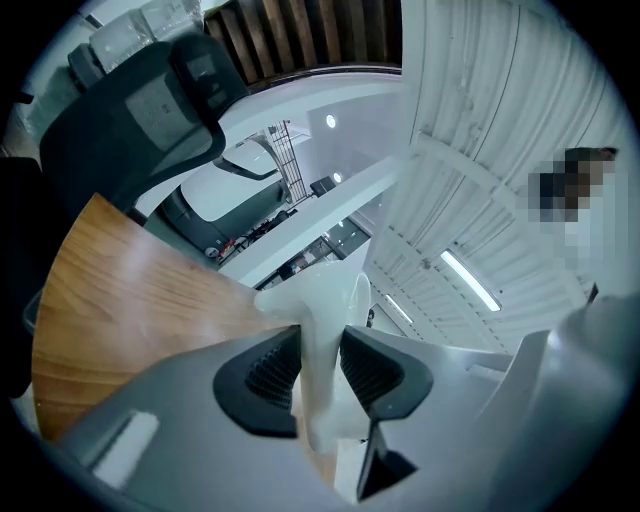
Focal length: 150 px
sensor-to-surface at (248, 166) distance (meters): 1.0
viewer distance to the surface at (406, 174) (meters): 1.7
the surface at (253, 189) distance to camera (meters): 1.2
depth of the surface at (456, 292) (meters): 2.2
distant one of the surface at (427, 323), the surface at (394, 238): surface at (427, 323)
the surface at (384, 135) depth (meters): 3.5
